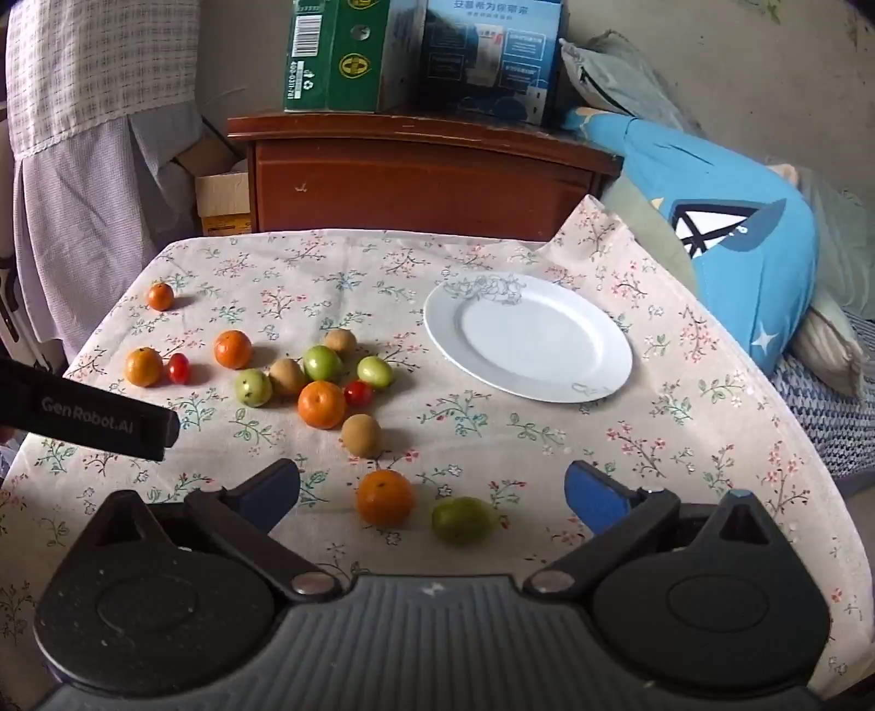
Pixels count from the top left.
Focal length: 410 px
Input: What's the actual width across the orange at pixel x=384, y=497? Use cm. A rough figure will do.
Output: 3 centimetres
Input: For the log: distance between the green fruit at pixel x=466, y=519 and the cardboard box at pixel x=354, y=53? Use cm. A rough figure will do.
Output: 46 centimetres
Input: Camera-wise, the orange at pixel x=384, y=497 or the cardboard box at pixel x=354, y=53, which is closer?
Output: The orange
